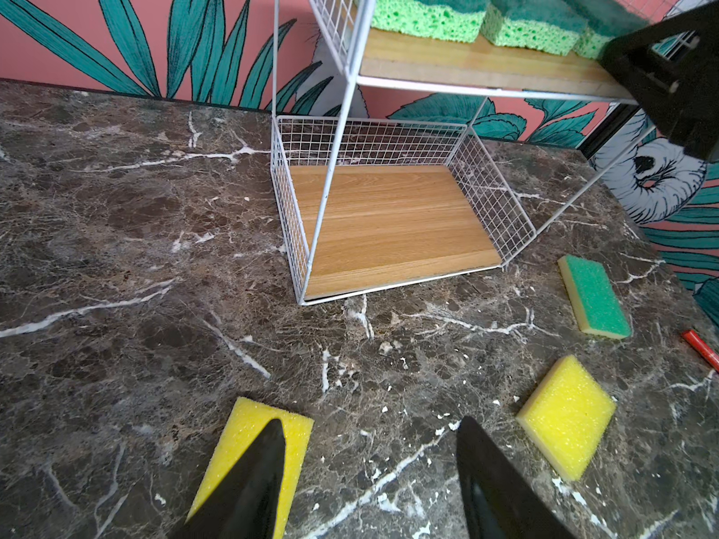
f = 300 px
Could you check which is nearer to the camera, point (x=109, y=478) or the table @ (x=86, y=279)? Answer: Point (x=109, y=478).
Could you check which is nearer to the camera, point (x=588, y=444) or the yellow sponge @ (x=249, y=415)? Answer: The yellow sponge @ (x=249, y=415).
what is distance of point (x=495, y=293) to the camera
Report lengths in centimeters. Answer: ~42.0 centimeters.
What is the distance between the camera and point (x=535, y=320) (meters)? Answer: ~0.416 meters.
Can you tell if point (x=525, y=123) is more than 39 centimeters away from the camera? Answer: Yep.
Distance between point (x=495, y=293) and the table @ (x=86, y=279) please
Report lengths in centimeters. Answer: ~46.9 centimeters.
